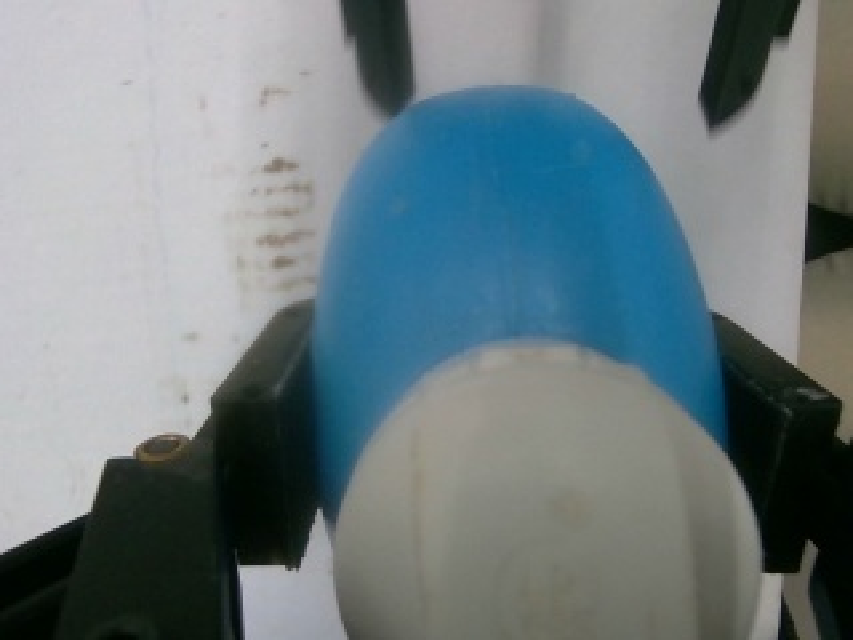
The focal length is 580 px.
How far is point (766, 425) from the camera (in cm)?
7.6
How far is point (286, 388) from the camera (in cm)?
7.7
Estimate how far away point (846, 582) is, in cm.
6.8
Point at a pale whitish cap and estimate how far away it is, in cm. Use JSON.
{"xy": [547, 521], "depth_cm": 5.5}
